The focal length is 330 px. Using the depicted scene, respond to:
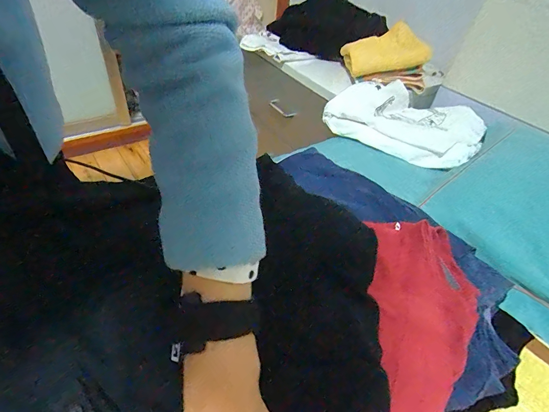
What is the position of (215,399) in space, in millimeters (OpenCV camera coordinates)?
(-35, 114, 193)

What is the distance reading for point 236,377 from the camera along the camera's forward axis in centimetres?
20.5

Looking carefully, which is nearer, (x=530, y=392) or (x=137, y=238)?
(x=530, y=392)

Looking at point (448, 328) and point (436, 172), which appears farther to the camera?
point (436, 172)

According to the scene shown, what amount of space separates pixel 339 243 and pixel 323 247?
0.020 metres

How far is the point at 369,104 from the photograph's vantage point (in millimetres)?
785

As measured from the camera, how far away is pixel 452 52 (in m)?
0.871

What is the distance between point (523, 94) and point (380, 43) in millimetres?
431

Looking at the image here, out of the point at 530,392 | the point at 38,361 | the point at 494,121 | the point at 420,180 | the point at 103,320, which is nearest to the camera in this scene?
the point at 530,392

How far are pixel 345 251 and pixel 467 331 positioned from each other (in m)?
0.126

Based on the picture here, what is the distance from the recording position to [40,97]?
0.412 m

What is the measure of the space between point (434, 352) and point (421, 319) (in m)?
0.029

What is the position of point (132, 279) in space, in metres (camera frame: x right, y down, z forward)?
(-0.203, 0.105, 0.468)

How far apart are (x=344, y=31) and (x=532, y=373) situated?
98.0 centimetres

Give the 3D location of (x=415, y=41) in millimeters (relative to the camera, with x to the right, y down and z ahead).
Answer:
(364, -423, 842)

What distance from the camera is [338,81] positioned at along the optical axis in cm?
87.0

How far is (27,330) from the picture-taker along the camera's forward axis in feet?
1.324

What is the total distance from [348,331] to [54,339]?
37.2cm

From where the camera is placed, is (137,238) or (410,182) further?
(410,182)

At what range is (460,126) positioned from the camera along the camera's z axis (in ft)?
2.406

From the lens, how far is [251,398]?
8.34 inches

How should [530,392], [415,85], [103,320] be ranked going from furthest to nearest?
[415,85], [103,320], [530,392]

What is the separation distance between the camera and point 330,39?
1.067m
